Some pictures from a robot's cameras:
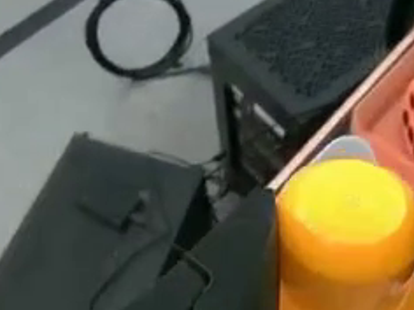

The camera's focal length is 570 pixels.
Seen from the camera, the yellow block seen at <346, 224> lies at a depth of 9.3 centimeters.
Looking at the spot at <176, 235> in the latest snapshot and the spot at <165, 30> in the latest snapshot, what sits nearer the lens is the spot at <176, 235> in the latest snapshot.
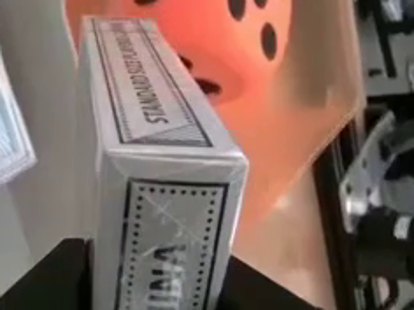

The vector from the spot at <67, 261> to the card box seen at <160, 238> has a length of 2.1 centimeters.
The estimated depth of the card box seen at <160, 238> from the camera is 7.9 centimeters.
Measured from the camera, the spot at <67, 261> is 9.0 centimeters away.
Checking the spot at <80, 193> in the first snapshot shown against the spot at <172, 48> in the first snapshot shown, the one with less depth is the spot at <80, 193> in the first snapshot shown.
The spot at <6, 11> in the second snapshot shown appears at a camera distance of 19.0 centimeters.
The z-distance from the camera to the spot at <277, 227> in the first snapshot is 9.3 centimeters.
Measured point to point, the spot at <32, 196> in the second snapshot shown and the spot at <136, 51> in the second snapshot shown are 12.9 centimeters apart.
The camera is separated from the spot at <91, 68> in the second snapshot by 10.3 centimeters.
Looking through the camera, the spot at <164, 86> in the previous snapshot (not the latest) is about 162.0 centimeters away.
